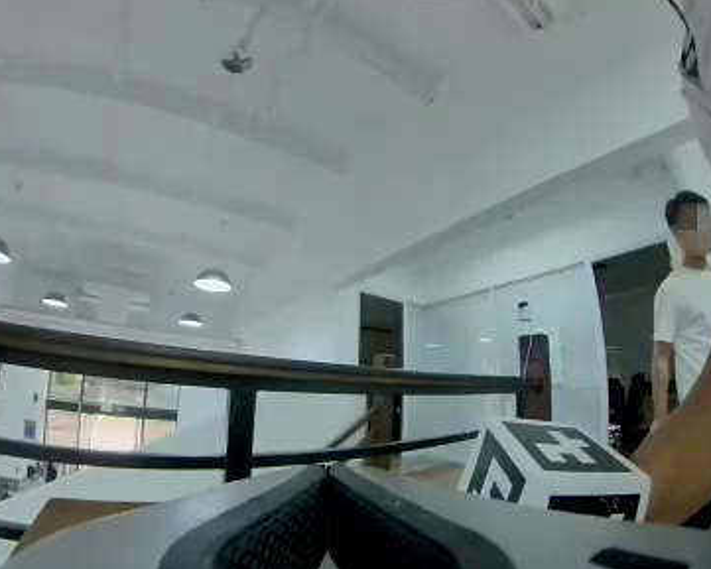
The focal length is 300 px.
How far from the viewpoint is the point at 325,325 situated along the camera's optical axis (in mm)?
4717

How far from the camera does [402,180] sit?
3586 mm

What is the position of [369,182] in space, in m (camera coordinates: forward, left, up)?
(4.137, -0.202, 1.433)

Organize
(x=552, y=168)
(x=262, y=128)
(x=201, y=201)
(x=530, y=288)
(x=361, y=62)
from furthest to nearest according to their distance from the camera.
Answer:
(x=201, y=201), (x=530, y=288), (x=262, y=128), (x=361, y=62), (x=552, y=168)

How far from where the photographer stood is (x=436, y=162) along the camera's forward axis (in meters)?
3.18

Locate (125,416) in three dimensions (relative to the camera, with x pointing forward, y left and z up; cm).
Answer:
(690.0, 695.4, -384.5)

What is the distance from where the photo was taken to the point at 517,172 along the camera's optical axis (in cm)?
240.1

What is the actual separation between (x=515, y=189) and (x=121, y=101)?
4.61 meters

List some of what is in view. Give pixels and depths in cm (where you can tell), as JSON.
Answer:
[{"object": "black railing", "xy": [85, 345], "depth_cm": 42.9}, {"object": "standing person", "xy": [698, 316]}]

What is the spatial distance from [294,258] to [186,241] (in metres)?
2.53

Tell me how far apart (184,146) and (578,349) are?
6261mm

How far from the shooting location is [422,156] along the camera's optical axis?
3.36m

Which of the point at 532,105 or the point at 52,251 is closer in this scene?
the point at 532,105

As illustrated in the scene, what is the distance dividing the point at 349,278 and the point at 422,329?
2352 millimetres

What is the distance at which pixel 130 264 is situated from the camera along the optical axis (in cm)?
623.6

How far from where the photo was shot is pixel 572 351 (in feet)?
11.91

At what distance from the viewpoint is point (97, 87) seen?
265.3 centimetres

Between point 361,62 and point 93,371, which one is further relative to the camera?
point 361,62
